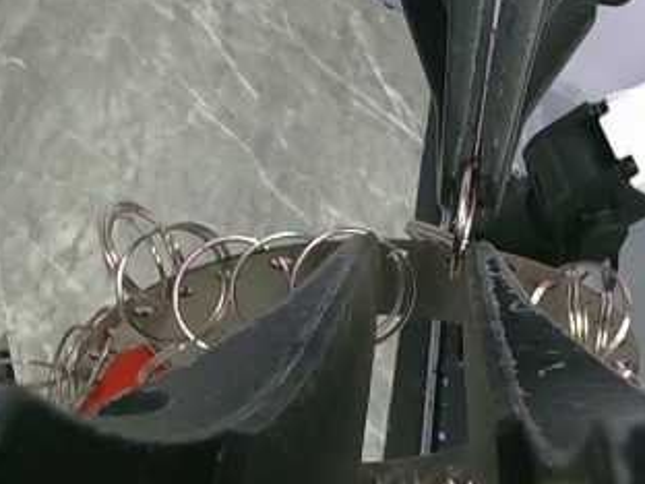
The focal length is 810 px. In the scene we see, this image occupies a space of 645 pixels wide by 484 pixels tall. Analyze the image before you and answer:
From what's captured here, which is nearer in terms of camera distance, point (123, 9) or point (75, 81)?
point (75, 81)

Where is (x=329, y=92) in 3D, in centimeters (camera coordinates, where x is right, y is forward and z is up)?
(0.6, 62.7, 11.6)

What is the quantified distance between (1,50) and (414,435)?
13.33 inches

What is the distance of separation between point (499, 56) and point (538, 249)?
425 millimetres

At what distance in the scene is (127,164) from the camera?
506 mm

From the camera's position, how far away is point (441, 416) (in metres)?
0.516

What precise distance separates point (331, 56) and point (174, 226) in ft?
0.832

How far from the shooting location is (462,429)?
20.43 inches

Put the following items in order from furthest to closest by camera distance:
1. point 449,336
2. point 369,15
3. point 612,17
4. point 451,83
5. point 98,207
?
point 612,17, point 369,15, point 449,336, point 98,207, point 451,83

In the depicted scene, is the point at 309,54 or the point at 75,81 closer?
the point at 75,81

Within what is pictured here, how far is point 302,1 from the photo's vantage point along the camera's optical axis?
0.672 m

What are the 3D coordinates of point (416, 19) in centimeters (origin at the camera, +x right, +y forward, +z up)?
(2.3, 19.1, 5.4)

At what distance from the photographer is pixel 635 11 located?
74.6 centimetres

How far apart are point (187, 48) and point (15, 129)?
143 millimetres

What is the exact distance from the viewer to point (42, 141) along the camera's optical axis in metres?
0.486

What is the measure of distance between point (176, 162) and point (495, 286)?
41.5cm

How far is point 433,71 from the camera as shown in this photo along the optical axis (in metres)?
0.180

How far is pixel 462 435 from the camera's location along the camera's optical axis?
20.36 inches

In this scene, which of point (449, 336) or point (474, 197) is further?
point (449, 336)

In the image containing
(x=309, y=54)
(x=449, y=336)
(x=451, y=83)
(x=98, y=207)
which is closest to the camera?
(x=451, y=83)

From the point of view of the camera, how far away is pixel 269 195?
0.545 m

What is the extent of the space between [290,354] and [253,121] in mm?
488

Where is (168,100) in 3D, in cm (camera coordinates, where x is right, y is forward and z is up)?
(-10.0, 54.7, 9.4)
